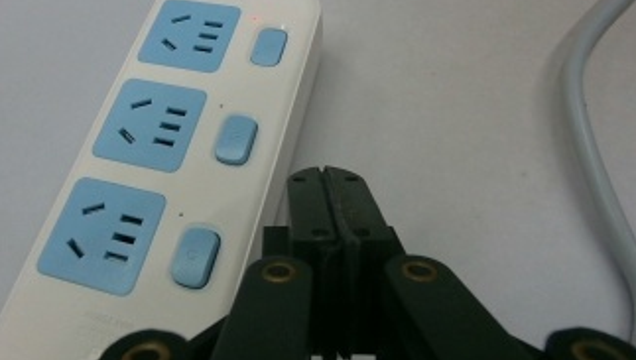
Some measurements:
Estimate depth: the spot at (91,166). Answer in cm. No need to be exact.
Approximately 14 centimeters.
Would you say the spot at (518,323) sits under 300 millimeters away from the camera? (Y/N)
Y
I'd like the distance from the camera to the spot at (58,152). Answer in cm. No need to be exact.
Approximately 18 centimeters.
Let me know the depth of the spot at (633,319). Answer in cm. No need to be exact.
Estimated at 15 centimeters.
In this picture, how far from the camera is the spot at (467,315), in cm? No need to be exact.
I'd estimate 6 centimeters.
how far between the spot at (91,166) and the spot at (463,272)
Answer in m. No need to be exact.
Just about 0.14 meters.
